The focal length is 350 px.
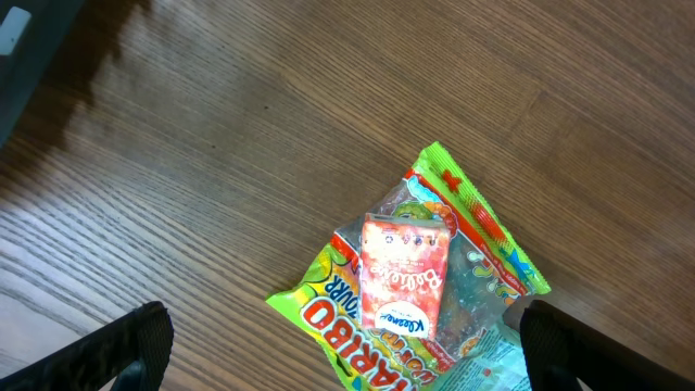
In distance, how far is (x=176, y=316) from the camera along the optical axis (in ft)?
0.861

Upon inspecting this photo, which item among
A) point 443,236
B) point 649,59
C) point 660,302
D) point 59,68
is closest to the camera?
point 443,236

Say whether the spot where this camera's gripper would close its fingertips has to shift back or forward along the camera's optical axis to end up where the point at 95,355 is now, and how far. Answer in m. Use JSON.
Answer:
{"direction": "back", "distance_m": 0.027}

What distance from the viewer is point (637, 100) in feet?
0.862

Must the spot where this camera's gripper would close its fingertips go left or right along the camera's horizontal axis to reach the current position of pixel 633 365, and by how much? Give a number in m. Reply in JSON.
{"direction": "right", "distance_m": 0.051}

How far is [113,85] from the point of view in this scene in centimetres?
23.5

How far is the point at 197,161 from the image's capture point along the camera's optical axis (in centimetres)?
24.7

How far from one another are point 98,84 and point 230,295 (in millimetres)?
172

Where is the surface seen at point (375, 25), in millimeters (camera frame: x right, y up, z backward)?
(18, 117, -242)

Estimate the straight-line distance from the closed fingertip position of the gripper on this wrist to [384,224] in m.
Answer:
0.118

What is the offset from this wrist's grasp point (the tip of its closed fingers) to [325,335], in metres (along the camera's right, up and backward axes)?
(-0.016, -0.062, -0.148)

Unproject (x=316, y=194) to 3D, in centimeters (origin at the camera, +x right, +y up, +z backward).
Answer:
(-2.4, 0.1, -25.6)

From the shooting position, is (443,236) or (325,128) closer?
(443,236)

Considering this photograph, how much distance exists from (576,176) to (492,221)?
0.087m

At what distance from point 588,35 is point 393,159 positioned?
0.167m

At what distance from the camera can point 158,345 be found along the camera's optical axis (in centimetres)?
8.9

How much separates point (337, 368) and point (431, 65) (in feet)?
0.771

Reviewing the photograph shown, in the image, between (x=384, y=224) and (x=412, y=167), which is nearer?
(x=384, y=224)

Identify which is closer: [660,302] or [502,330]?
[502,330]

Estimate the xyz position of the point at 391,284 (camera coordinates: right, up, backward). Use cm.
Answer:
(2.6, -5.3, -21.3)

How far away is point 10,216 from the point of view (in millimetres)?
244

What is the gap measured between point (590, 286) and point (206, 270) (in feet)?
0.989

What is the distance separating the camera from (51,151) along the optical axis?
239 mm

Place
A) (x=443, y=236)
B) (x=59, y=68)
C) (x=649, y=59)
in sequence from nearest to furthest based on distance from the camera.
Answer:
(x=443, y=236)
(x=59, y=68)
(x=649, y=59)

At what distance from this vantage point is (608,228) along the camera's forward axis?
27.7cm

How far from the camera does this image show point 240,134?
0.806ft

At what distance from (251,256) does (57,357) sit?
0.196 m
